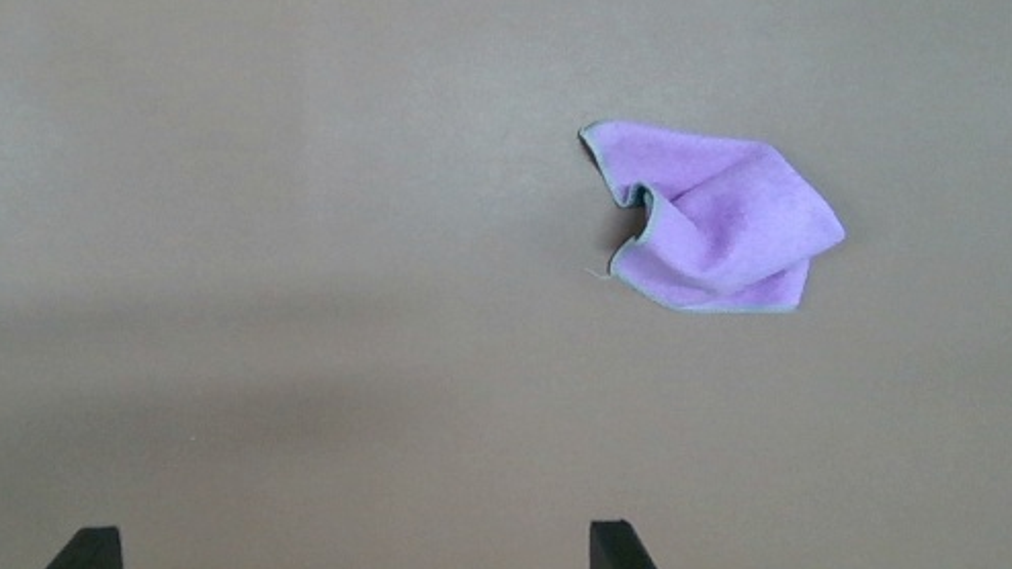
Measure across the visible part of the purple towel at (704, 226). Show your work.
Actual size ~ 13.3 cm
Edge pixels: (692, 309), (719, 137)
Size in pixels = sqrt((719 - 692)**2 + (309 - 137)**2) = 174 px
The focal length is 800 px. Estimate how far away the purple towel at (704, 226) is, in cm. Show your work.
Distance from the camera = focal length * actual size / size in pixels = 800 * 13.3 / 174 = 61.1 cm
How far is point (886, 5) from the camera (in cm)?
59.2
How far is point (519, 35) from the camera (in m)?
0.601
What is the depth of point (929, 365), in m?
0.610
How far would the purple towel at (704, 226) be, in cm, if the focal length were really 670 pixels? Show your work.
Distance from the camera = focal length * actual size / size in pixels = 670 * 13.3 / 174 = 51.2 cm
